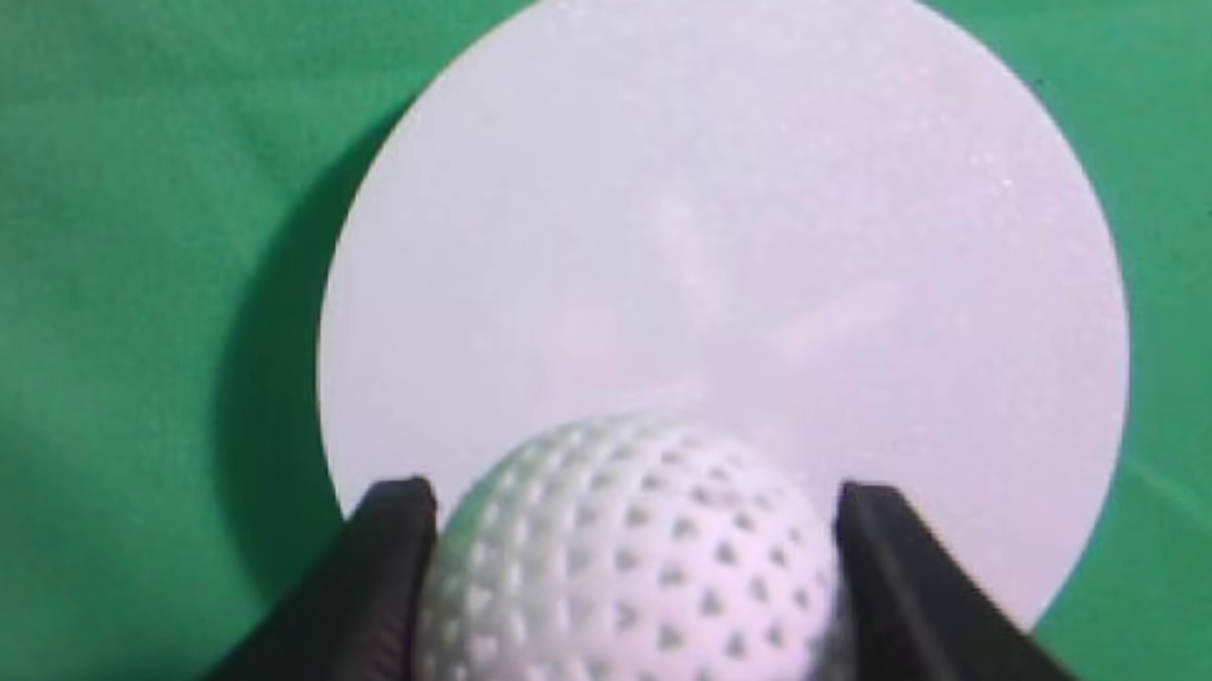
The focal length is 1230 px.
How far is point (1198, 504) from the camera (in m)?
0.18
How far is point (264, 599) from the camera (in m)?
0.19
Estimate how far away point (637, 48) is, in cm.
17.6
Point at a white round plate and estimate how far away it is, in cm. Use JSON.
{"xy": [734, 194], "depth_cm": 17.8}
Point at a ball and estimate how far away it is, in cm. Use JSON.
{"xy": [634, 637], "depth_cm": 9.2}
